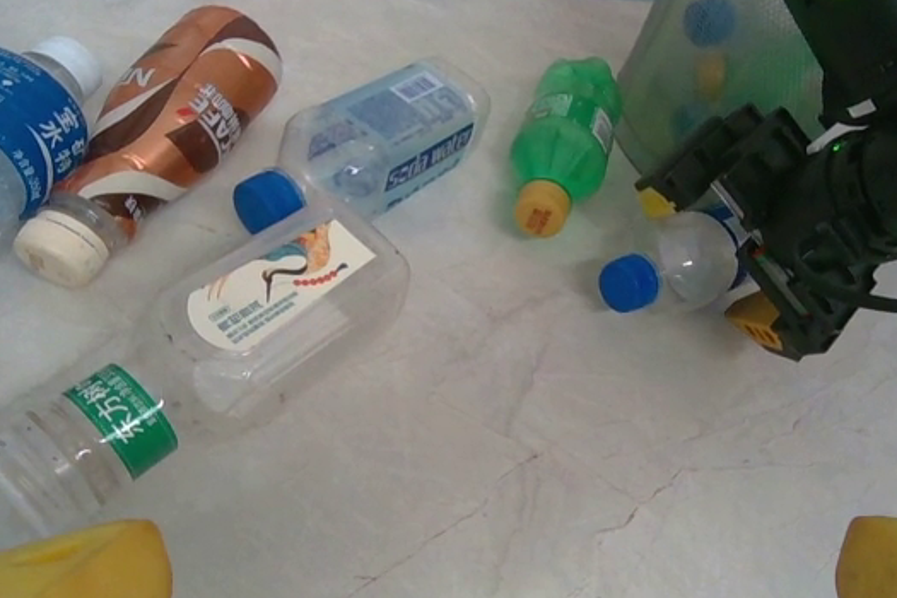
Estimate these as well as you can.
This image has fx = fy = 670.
Prompt: Tap the white cap at (x=55, y=243) on its side farthest from the green bottle at (x=561, y=149). Does it scoot left or right as the camera sees it?
A) left
B) right
Response: B

Prompt: Which side edge of the image is the white cap at (x=55, y=243) not nearer to than the yellow cap at (x=542, y=209), right or left?
A) right
B) left
Response: A

Prompt: To move the brown-labelled bottle at (x=181, y=106) onto the spot of the yellow cap at (x=542, y=209) by the shortest path, which way does it go in the image, left or right?
A) left
B) right
Response: B

Prompt: If this photo were turned upside down, would the brown-labelled bottle at (x=181, y=106) show up to the right or left of the green bottle at (x=561, y=149)?
A) left
B) right
Response: B

